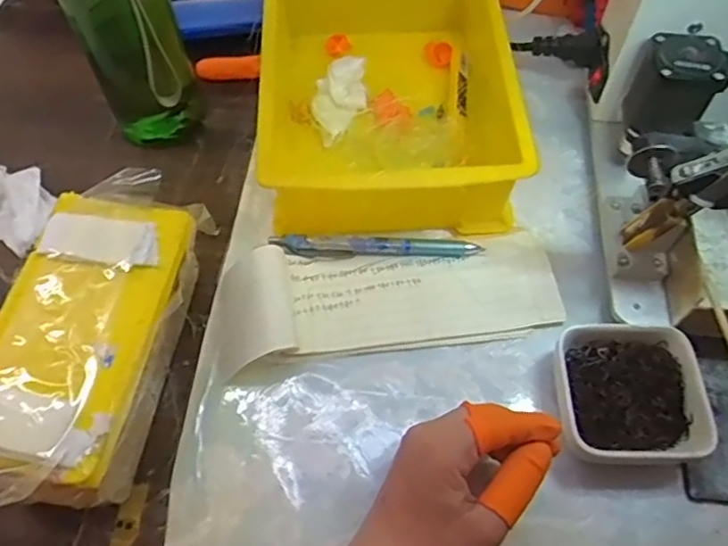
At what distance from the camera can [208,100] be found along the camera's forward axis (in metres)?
0.523

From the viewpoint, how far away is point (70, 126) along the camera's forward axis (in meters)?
0.520

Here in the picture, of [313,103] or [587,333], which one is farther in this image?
[313,103]

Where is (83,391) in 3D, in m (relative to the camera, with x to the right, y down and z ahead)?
(-0.137, 0.058, 0.307)

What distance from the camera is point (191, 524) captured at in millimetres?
356

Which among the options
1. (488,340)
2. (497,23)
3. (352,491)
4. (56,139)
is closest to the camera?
(352,491)

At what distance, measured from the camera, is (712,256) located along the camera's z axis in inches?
16.11

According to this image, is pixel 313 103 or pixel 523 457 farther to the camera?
pixel 313 103

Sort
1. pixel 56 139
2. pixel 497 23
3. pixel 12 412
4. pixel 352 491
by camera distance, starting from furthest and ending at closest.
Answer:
pixel 56 139
pixel 497 23
pixel 352 491
pixel 12 412

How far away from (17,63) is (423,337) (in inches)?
17.33

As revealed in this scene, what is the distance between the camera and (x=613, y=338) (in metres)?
0.382

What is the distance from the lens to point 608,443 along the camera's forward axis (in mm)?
355

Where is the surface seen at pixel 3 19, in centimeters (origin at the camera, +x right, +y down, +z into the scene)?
(-33.8, -23.7, 58.9)

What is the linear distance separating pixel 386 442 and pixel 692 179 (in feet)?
0.733

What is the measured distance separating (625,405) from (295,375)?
0.198m

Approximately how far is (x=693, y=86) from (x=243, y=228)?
306 mm

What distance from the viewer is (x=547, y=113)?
50.9 cm

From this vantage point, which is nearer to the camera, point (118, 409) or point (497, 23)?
point (118, 409)

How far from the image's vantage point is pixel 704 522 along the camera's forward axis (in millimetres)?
349

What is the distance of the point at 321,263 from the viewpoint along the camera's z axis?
0.439 meters

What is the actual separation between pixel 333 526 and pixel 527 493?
115 millimetres

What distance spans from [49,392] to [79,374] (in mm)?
15

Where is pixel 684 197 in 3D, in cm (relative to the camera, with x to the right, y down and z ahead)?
(16.7, -3.9, 32.7)
